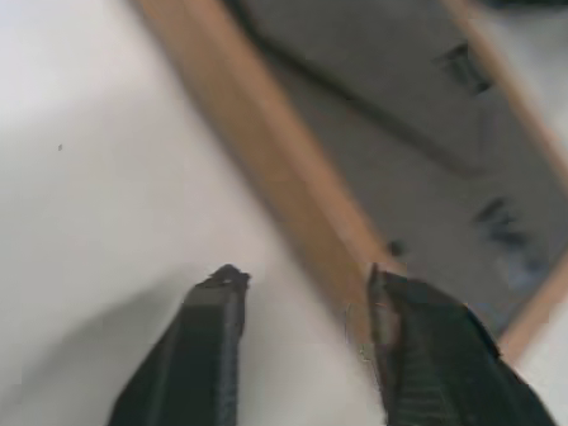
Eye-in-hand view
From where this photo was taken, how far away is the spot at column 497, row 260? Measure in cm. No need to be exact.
16cm
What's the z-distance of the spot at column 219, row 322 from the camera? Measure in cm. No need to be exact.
8cm
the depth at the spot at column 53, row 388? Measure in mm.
100mm
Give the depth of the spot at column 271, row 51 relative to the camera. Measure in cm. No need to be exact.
13cm
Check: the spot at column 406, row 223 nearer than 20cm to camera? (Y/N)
Y
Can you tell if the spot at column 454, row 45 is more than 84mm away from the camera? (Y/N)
Y
